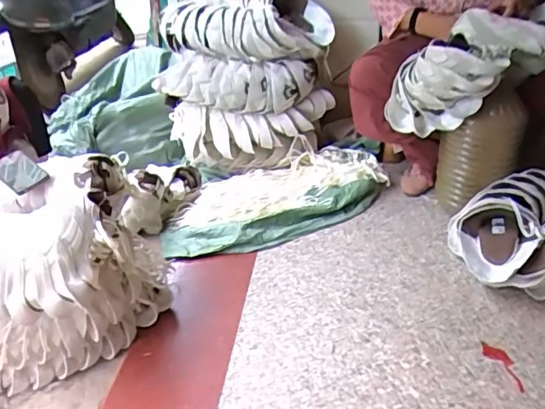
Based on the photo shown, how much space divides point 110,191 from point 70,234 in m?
0.161

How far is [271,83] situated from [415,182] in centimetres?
48.8

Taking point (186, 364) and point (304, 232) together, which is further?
point (304, 232)

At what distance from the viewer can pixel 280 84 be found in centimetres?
145.1

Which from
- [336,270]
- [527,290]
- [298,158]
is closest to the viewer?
[527,290]

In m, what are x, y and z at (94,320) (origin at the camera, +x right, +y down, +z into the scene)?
(-0.352, 0.230, 1.055)

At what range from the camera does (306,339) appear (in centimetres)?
110.1

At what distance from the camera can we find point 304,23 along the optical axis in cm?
150.4

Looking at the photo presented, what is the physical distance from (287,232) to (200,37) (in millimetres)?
566

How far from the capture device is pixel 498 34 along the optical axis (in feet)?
3.859

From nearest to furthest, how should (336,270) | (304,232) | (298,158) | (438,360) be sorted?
1. (438,360)
2. (336,270)
3. (304,232)
4. (298,158)

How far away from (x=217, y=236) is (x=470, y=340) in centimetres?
64.7

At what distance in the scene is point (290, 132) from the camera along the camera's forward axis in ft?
4.872

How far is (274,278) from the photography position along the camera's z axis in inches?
50.09

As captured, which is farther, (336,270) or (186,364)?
(336,270)

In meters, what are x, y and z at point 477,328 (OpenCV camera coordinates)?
(0.423, 0.256, 1.101)

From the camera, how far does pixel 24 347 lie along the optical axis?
1044 mm

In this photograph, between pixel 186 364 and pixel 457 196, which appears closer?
pixel 186 364

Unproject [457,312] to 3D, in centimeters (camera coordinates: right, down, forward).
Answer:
(39.4, 23.1, 113.6)

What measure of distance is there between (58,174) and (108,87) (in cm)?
97.4

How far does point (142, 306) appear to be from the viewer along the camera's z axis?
116.9 centimetres

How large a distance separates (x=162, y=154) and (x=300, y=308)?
82.5 cm

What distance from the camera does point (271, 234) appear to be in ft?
4.548
